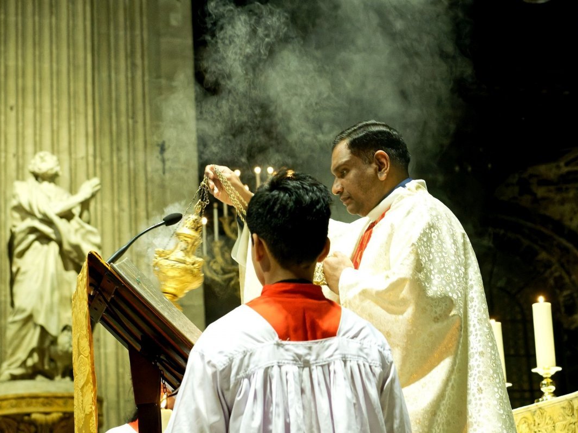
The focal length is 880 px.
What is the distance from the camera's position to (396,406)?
185cm

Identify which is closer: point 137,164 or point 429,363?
point 429,363

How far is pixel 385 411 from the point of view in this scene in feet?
6.04

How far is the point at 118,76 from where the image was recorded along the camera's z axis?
23.4 feet

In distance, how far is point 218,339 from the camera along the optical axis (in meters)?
1.72

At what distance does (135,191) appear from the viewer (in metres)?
6.89

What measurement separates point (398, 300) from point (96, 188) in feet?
13.9

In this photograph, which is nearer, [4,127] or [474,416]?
[474,416]

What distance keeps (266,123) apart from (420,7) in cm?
185

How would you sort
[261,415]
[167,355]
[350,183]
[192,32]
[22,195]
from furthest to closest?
[192,32], [22,195], [350,183], [167,355], [261,415]

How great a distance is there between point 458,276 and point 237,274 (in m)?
5.14

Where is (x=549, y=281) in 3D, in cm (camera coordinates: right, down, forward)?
(300, 75, 1014)

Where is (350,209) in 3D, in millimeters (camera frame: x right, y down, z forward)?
(215, -26, 3098)

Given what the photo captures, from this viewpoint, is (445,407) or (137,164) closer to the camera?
(445,407)

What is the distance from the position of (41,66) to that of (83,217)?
1.25 metres

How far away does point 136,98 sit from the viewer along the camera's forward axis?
7118mm

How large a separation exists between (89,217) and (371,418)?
16.4 feet

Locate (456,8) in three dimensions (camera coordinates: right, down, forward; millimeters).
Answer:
(1695, -2109, 8918)

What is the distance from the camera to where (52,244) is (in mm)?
6239

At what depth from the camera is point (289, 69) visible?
8.08 m

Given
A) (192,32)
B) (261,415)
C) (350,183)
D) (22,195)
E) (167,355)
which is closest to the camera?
(261,415)

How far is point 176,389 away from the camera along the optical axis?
8.95 ft

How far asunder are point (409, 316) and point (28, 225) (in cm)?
422
